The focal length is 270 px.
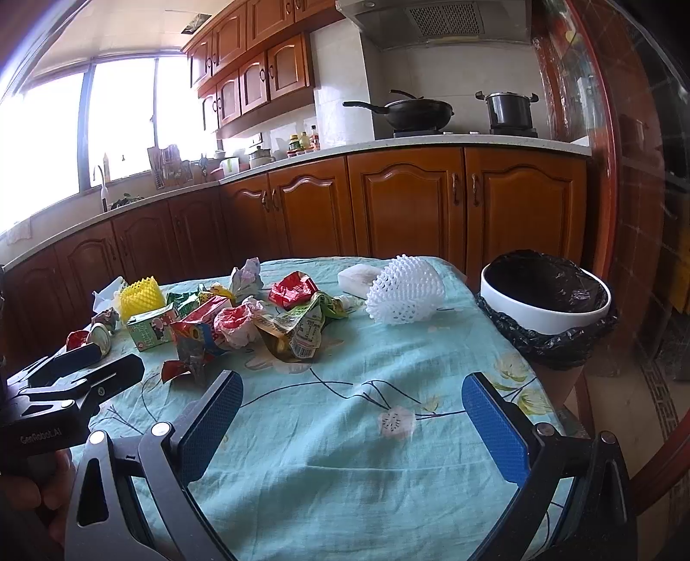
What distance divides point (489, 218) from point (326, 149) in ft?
2.232

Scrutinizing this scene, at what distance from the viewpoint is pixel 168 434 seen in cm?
6.0

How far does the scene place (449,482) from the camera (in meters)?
0.126

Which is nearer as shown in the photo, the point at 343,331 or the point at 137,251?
the point at 343,331

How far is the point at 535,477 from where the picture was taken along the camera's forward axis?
0.045 metres

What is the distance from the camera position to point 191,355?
0.733ft

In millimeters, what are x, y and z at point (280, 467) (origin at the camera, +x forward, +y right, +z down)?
(146, -47, 114)

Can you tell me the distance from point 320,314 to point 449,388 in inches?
6.48

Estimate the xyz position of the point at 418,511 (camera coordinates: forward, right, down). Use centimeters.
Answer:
(11.2, 3.9, 12.4)

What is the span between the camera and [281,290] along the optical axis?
36.1cm

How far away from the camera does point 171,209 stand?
45.38 inches

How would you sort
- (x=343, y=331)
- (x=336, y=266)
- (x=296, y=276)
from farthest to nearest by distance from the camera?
(x=336, y=266) → (x=296, y=276) → (x=343, y=331)

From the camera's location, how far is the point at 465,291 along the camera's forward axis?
352 mm

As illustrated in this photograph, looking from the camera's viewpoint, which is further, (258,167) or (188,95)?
(188,95)

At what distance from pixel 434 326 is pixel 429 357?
6.1cm

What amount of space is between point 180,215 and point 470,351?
4.996 ft

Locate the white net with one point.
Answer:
[406, 290]

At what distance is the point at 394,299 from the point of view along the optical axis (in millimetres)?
279
